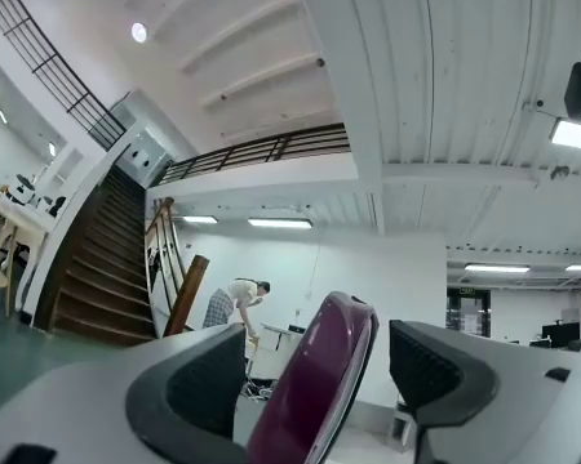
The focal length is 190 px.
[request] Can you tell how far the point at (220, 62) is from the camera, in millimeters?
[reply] about 4531 mm
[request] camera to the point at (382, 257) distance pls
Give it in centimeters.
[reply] about 266 cm
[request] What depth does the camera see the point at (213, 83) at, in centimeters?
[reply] about 518 cm
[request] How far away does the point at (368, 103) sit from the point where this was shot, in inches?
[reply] about 46 in
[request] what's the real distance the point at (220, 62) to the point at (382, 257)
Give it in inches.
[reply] about 260 in
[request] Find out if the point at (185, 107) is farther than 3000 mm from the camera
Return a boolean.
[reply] true
